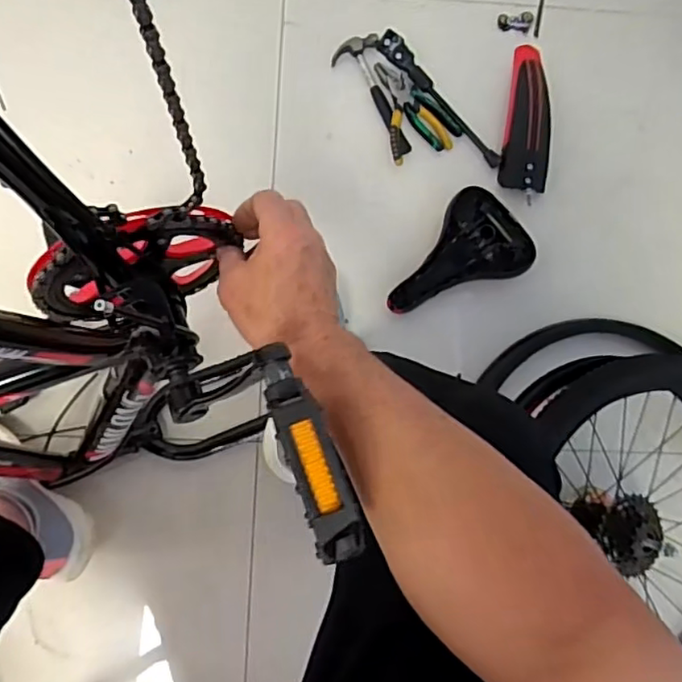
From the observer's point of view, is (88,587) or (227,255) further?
(88,587)

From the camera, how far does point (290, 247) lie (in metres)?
0.42

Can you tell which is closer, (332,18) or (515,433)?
(515,433)

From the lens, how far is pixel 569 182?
1.01 m

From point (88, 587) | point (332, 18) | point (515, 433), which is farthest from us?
point (332, 18)

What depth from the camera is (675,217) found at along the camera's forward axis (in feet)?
3.36

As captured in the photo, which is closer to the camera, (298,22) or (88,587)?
(88,587)

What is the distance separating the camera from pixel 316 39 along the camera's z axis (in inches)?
39.81

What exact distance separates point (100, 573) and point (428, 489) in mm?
758

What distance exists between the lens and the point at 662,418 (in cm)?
90.4

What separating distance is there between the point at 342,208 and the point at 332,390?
0.65m

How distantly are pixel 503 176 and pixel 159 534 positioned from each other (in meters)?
0.78

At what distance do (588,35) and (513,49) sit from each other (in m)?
0.14

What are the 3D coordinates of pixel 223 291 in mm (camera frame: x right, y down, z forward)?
(-82, -36, 426)

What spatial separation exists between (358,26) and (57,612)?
3.348 feet

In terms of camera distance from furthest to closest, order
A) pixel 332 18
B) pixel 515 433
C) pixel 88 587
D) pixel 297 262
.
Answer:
pixel 332 18
pixel 88 587
pixel 515 433
pixel 297 262

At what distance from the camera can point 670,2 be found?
1.05m

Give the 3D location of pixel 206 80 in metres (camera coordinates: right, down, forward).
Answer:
(-0.233, -0.451, 1.020)

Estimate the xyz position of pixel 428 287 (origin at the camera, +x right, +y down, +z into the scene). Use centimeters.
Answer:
(13.6, -8.6, 95.8)

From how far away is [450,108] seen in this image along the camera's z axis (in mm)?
1011

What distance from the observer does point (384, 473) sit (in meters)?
0.36

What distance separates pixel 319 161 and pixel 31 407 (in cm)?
58.4

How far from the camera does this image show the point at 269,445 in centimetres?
87.5
